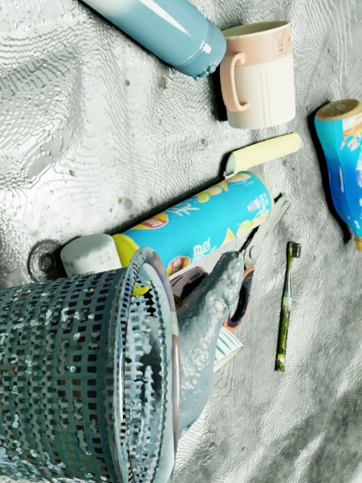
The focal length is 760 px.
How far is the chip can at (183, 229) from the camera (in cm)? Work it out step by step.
Opposite edges: (121, 264), (268, 190)
Actual size parallel to the image plane ≈ 18.8 cm
Apparent size = √((268 - 121)² + (264 - 190)²) = 165 px
Depth = focal length · actual size / apparent size = 760 · 18.8 / 165 = 86.6 cm
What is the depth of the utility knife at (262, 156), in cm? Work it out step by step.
Opposite edges: (224, 166), (300, 137)
Actual size parallel to the image plane ≈ 10.3 cm
Apparent size = √((300 - 224)² + (166 - 137)²) = 81 px
Depth = focal length · actual size / apparent size = 760 · 10.3 / 81 = 96.6 cm
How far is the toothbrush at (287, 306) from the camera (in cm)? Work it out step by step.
Opposite edges: (294, 241), (281, 371)
Actual size parallel to the image plane ≈ 18.1 cm
Apparent size = √((294 - 281)² + (371 - 241)²) = 131 px
Depth = focal length · actual size / apparent size = 760 · 18.1 / 131 = 105.0 cm
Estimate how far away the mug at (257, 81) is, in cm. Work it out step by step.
Opposite edges: (257, 23), (257, 129)
Actual size parallel to the image plane ≈ 12.1 cm
Apparent size = 129 - 23 = 106 px
Depth = focal length · actual size / apparent size = 760 · 12.1 / 106 = 86.8 cm
